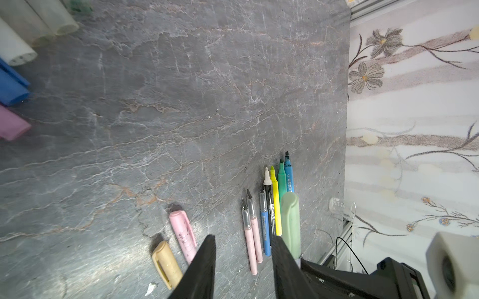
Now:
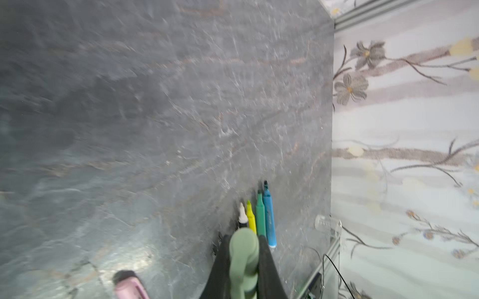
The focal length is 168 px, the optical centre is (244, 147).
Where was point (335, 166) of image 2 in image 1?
[349, 155]
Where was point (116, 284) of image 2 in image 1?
[169, 213]
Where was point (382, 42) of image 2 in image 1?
[399, 29]
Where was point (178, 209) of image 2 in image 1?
[216, 161]
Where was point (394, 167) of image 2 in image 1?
[410, 153]
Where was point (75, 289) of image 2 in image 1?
[141, 209]
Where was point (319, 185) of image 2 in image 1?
[334, 169]
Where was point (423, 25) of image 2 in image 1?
[442, 10]
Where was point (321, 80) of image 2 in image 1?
[338, 66]
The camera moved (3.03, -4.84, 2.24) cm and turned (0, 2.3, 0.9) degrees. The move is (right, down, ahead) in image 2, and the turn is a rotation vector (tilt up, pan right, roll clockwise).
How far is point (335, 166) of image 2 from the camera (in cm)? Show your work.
In image 1: (349, 155)
Lens distortion: small
With the camera's turn undone = (349, 155) rotated by (0, -2.3, -0.9) degrees = (340, 153)
Shift in y = 153 - 166 = -13 px
Pixels from centre = 153 - 147 = 6 px
Depth = (focal length * move down - pixels from centre * move ahead) / shift = (168 * (-4.84) - 6 * 2.24) / (-13) = (-813.12 - 13.44) / (-13) = -826.56 / (-13) = 63.6 cm
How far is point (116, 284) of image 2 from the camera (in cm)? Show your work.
In image 1: (169, 213)
Lens distortion: small, but non-square pixels can throw off triangulation
Depth ≈ 15.0 cm
